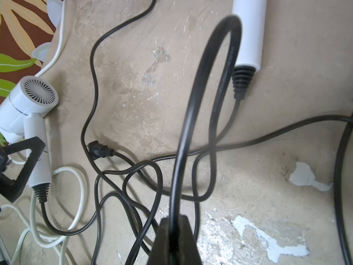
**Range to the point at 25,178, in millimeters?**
198 millimeters

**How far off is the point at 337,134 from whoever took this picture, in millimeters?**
150 millimeters

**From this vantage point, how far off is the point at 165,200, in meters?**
0.206 meters

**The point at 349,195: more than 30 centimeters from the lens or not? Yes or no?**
no

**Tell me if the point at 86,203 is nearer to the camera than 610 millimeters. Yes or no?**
yes

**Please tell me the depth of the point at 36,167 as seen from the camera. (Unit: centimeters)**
28.1 centimeters

